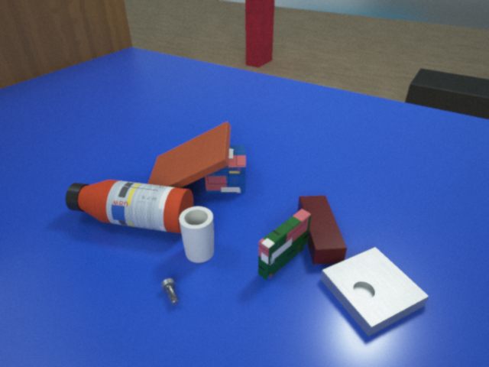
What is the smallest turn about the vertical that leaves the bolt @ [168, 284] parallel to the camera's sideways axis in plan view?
64 deg
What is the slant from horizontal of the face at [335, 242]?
0 deg
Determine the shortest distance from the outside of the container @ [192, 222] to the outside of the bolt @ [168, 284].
0.030 metres
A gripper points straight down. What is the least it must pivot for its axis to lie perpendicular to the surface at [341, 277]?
0 deg
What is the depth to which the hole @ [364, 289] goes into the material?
0.006 metres
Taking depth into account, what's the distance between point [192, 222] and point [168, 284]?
0.061 metres
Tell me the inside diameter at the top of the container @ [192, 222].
0.021 metres
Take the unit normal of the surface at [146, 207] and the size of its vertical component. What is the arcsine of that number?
39 deg
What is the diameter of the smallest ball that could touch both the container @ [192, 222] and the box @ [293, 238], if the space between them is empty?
0.047 metres
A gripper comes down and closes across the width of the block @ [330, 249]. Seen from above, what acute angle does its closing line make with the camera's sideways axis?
4 deg
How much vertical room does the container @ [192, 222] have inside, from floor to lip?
0.041 metres
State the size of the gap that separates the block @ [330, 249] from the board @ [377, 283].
0.005 metres
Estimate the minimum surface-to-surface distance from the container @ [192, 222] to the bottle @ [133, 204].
0.009 metres
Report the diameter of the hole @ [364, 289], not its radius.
0.018 metres
